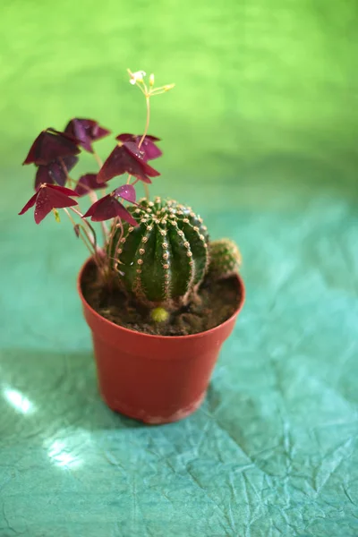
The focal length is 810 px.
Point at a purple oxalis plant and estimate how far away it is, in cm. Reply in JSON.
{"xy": [92, 184], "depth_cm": 46.8}
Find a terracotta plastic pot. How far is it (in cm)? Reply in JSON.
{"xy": [153, 365], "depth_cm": 44.5}
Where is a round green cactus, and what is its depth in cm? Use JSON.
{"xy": [160, 252], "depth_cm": 42.4}
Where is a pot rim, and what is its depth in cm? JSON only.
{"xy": [157, 336], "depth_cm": 43.1}
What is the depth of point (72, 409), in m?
0.48
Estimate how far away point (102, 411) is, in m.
0.48
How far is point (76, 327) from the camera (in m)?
0.55
